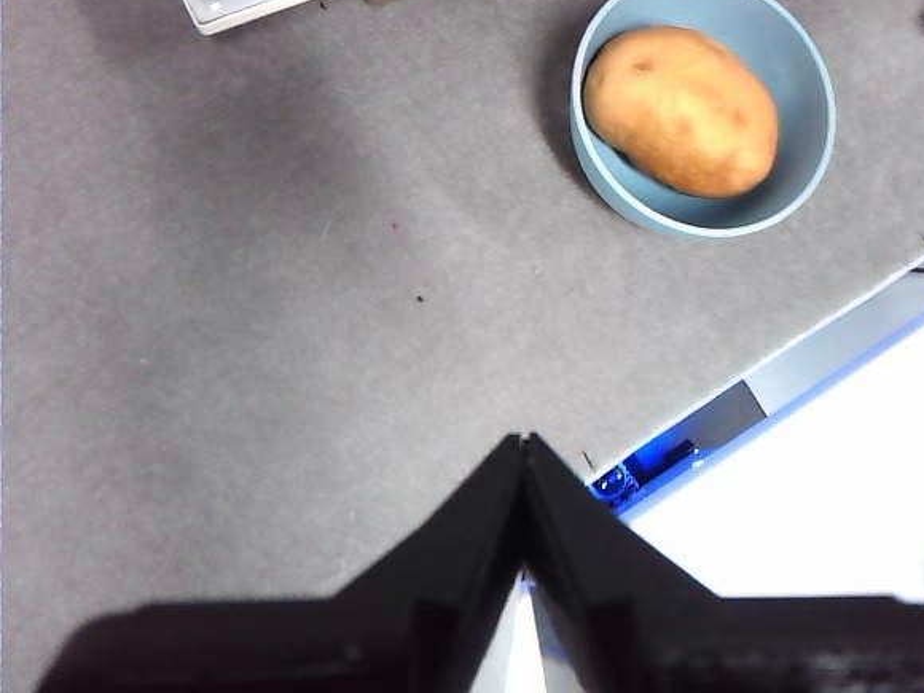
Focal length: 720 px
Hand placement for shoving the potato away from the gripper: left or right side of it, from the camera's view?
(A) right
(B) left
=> B
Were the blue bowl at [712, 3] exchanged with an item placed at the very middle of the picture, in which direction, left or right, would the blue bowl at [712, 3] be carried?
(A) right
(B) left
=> B
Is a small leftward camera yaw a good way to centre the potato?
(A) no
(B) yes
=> A
